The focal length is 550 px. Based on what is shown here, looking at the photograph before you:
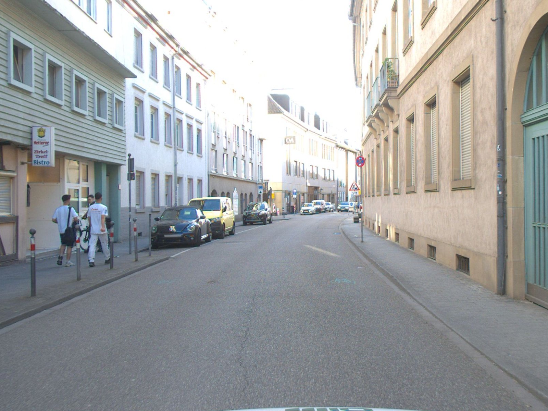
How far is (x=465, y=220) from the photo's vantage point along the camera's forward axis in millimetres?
11006

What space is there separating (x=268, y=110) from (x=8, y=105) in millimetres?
58776

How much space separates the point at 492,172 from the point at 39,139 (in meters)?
11.2

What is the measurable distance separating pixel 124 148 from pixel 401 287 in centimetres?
1516

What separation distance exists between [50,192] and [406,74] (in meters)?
11.8

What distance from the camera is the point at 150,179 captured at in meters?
26.4

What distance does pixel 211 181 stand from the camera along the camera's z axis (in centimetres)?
3894

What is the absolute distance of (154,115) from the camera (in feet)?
91.4

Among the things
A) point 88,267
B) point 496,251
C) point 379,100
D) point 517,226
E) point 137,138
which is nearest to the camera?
point 517,226

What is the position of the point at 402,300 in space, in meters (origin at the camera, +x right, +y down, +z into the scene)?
(2.09, 1.47, 8.87)

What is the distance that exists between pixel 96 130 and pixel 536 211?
15137mm

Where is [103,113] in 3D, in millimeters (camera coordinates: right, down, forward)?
(-6155, -3180, 20301)

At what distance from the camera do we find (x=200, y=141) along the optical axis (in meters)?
36.5

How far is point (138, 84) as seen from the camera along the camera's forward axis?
25.1m

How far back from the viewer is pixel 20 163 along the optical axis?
1460 cm

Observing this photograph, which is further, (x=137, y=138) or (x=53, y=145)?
(x=137, y=138)

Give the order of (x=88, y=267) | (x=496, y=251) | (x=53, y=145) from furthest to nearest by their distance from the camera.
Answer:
(x=53, y=145) → (x=88, y=267) → (x=496, y=251)

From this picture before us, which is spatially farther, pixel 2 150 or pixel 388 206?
pixel 388 206

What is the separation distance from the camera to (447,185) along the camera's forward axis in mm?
12488

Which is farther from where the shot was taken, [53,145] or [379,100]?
[379,100]

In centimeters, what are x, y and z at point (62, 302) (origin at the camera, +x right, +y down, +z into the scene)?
(-346, 152, 923)

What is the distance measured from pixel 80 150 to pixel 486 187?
13.0m

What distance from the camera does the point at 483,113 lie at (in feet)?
32.2
